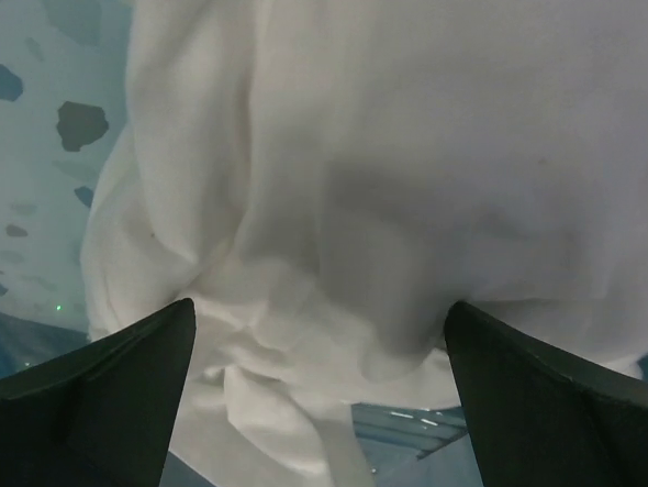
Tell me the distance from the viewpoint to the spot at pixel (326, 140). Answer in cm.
About 11.9 cm
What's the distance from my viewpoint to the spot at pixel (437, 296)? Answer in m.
About 0.137 m
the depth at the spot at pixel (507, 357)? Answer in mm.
About 99 mm
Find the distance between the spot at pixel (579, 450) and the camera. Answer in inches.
About 2.8 in
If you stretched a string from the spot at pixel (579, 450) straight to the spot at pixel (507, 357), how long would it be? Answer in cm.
About 3.0 cm
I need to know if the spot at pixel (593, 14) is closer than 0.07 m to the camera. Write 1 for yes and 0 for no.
0
